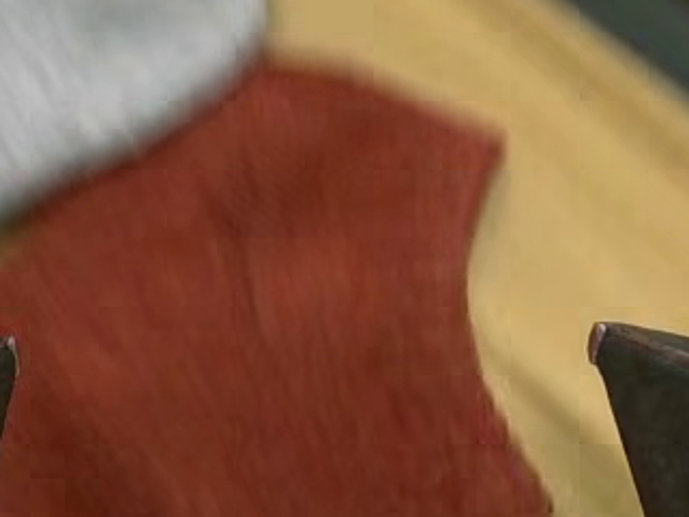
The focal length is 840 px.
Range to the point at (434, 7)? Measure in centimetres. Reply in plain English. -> Its depth is about 16.9 cm.
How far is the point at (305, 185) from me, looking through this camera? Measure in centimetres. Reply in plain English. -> Depth: 14.4 cm.
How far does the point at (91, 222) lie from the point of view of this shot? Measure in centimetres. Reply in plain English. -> The depth is 13.5 cm.
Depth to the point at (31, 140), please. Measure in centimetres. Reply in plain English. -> 13.9 cm.
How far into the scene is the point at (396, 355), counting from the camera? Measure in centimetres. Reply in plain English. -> Roughly 13.9 cm.
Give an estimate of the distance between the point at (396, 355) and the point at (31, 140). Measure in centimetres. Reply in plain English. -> Close to 7.2 cm.
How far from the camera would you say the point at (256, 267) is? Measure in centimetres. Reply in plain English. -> Around 14.0 cm.
